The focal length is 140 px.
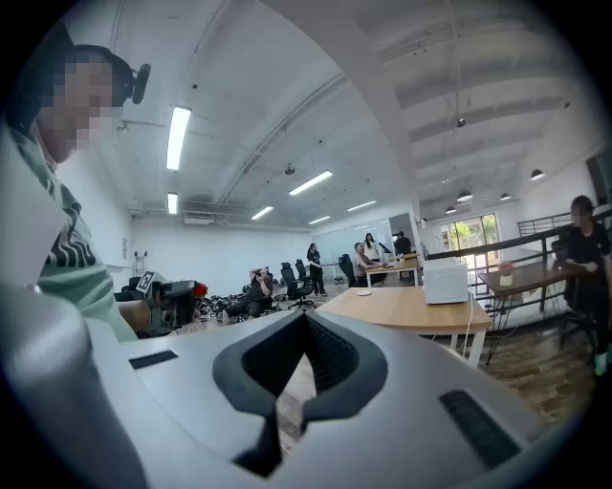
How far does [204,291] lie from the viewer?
307mm

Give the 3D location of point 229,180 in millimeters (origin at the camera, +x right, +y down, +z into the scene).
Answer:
(-1925, -1540, 3197)

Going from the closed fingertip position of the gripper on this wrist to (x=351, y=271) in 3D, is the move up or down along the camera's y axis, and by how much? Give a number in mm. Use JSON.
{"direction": "down", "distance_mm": 642}

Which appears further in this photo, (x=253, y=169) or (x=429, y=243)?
(x=429, y=243)

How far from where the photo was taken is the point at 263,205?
590.0 centimetres

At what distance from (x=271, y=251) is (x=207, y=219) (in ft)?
9.65

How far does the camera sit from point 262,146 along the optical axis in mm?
2371

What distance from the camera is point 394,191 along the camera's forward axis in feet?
17.90

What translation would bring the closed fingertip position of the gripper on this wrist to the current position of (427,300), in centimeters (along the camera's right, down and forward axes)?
(83.9, 35.0, 67.4)

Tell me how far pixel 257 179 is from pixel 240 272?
3506 mm

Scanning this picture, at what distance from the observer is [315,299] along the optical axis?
12.570ft

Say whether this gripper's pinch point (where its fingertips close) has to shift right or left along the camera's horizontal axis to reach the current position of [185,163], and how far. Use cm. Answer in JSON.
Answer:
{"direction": "left", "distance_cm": 257.5}

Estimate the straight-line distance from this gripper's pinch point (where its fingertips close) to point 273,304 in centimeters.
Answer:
423.7

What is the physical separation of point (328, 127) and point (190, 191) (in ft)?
12.79

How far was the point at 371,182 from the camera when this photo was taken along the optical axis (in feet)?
16.86

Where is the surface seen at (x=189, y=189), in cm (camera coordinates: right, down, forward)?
(-321.8, -144.4, 323.7)

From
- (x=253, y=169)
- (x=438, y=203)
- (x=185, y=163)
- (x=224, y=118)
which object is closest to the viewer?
(x=224, y=118)

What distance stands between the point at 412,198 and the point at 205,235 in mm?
6361

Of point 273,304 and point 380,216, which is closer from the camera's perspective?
point 273,304

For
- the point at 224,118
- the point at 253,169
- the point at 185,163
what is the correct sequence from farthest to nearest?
the point at 253,169 → the point at 185,163 → the point at 224,118

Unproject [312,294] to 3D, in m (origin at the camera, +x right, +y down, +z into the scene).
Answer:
(0.181, 1.654, 4.360)

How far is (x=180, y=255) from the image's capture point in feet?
12.76

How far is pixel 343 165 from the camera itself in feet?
12.81

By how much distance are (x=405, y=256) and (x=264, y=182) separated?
14.695 ft

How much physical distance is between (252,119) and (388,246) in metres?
6.11

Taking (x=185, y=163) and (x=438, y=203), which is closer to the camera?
(x=185, y=163)

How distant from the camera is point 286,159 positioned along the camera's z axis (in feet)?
10.86
